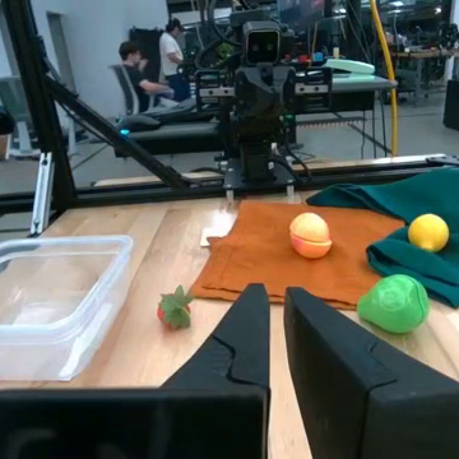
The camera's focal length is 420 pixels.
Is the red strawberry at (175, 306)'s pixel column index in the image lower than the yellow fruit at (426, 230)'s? Yes.
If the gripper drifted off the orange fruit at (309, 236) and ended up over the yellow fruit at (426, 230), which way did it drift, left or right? Right.
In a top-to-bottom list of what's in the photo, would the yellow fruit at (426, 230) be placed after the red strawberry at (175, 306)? No.
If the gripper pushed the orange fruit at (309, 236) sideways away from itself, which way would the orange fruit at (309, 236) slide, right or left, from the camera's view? Right.
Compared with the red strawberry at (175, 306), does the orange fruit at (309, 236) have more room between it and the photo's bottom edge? Yes.
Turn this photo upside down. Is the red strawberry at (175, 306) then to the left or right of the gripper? Right.
